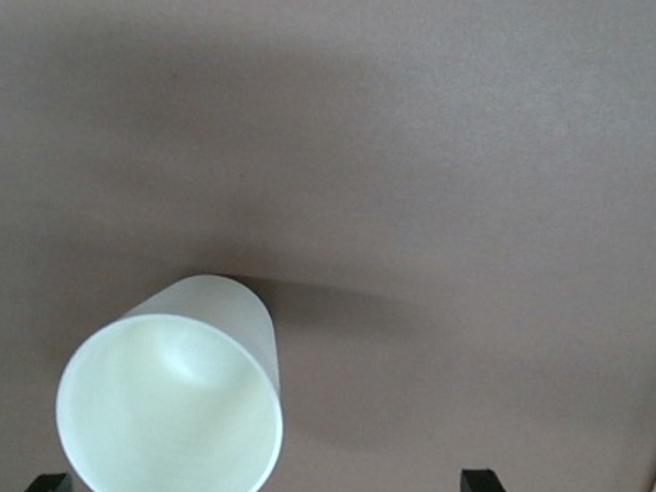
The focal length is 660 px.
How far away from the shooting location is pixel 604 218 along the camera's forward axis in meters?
0.276

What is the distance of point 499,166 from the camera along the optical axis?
0.272 meters

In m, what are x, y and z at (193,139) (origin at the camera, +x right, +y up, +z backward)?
(-0.056, 0.044, -0.271)

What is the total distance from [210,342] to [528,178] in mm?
153

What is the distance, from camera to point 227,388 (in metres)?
0.291

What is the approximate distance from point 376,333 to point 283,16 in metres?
0.139

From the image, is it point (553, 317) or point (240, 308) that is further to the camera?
point (553, 317)

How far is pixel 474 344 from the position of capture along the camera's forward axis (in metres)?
0.290

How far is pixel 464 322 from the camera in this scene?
0.288 meters

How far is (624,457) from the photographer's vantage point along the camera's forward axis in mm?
302

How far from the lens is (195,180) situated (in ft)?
0.901

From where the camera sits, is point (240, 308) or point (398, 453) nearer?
point (240, 308)

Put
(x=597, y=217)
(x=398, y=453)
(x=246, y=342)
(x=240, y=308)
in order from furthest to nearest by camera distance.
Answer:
(x=398, y=453) → (x=597, y=217) → (x=240, y=308) → (x=246, y=342)

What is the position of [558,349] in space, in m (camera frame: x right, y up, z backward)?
(0.101, -0.045, -0.290)

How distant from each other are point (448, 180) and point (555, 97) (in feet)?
0.175

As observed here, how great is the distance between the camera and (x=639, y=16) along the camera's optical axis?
0.257 meters

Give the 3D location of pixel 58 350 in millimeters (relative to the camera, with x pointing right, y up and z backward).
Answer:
(-123, -48, -294)

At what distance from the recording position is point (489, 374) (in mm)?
293

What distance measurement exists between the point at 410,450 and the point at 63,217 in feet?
0.614

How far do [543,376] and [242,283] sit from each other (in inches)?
5.50

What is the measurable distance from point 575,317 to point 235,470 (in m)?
0.158

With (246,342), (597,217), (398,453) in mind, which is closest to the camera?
(246,342)
